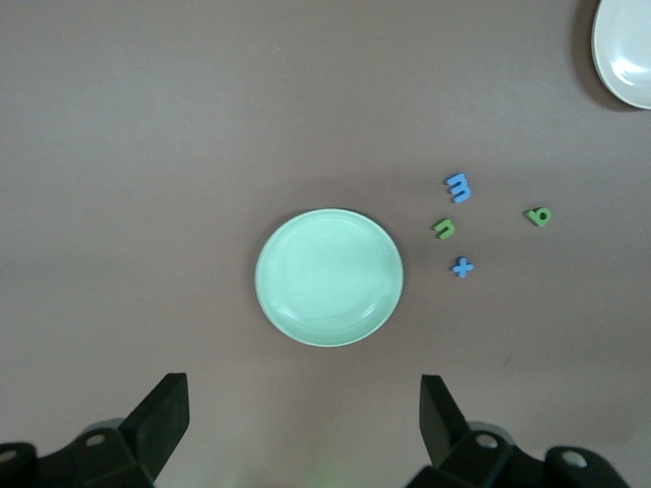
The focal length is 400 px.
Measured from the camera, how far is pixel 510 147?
0.537m

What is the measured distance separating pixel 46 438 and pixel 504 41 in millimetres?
873

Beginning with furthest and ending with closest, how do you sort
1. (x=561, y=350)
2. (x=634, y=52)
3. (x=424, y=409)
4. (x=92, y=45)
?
(x=561, y=350)
(x=634, y=52)
(x=92, y=45)
(x=424, y=409)

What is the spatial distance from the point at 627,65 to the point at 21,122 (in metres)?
0.778

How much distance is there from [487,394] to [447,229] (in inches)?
11.48

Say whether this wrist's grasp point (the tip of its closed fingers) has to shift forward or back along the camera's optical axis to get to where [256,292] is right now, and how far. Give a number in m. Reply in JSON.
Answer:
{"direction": "forward", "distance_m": 0.375}

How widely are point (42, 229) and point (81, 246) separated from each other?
54 millimetres

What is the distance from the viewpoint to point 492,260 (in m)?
0.578

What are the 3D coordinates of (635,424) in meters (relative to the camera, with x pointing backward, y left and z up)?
(-0.672, -0.526, -0.303)

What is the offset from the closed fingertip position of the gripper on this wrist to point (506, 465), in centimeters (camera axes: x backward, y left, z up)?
(6.7, -5.4, 0.8)

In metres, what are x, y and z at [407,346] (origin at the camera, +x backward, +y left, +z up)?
(-0.604, -0.121, -0.150)

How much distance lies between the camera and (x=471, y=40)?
1.636 ft

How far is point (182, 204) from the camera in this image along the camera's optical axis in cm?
52.7

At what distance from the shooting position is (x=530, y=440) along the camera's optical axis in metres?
0.667

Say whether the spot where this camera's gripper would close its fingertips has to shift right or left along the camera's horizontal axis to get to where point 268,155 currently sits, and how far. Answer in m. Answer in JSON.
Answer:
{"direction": "left", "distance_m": 0.069}

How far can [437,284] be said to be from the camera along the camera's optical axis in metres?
0.582

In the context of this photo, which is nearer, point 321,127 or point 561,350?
point 321,127

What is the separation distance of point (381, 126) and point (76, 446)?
486mm

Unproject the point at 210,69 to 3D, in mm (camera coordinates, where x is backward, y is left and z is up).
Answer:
(-486, 147, 222)

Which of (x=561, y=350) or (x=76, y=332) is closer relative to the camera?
(x=76, y=332)

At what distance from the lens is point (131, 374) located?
587 millimetres

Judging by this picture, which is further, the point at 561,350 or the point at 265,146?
the point at 561,350

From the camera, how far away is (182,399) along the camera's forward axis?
5.84 inches

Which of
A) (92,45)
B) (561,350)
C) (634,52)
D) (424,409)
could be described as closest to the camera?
(424,409)

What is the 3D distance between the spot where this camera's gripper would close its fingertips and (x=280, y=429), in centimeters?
52.1

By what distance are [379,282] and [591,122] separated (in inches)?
14.32

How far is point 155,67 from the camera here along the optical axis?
48.1 centimetres
